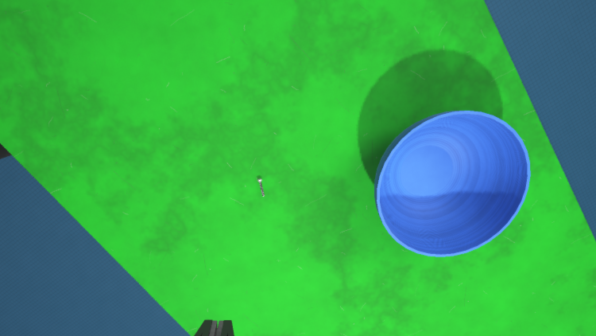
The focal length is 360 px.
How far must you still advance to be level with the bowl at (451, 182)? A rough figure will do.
0.29 meters along the approach axis.
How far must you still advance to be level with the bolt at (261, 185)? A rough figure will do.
0.28 meters along the approach axis.
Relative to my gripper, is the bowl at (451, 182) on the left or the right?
Confirmed: right.
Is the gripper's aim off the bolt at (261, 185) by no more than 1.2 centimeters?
No
